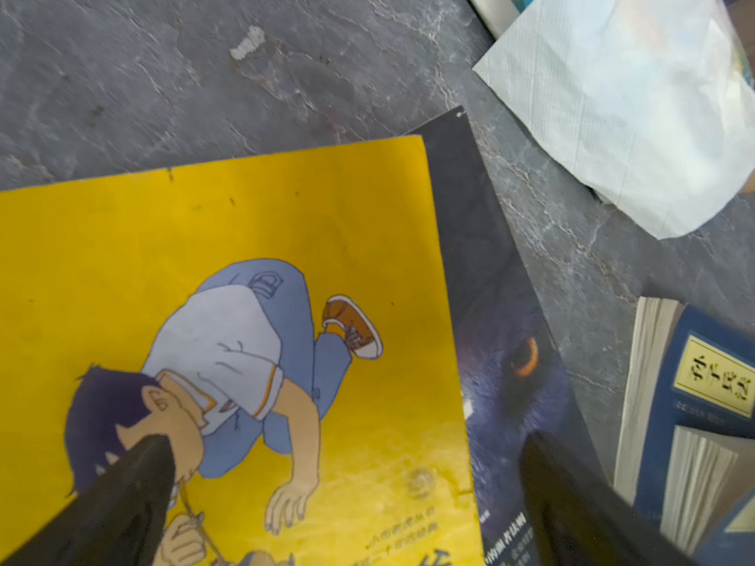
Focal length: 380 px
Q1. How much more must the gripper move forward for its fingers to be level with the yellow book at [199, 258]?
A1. Around 3.7cm forward.

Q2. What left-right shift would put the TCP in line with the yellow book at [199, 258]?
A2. 3.9cm left to line up with the yellow book at [199, 258].

